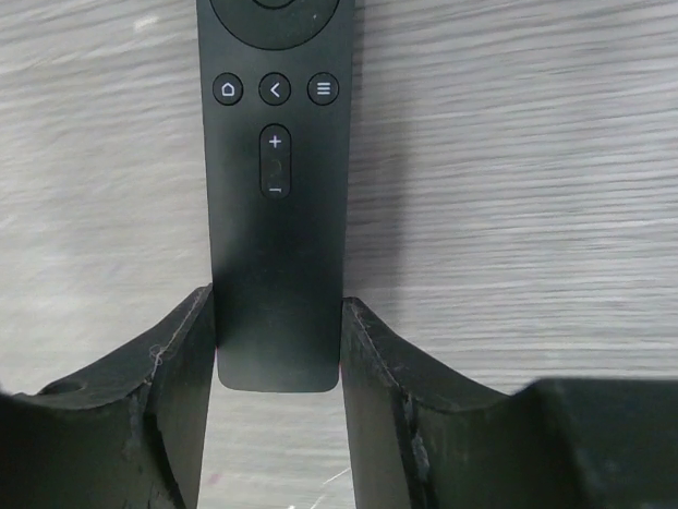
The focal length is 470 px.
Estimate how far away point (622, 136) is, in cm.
12.4
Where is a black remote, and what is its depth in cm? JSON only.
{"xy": [274, 28], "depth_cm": 11.3}
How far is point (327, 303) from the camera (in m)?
0.14
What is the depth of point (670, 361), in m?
0.14
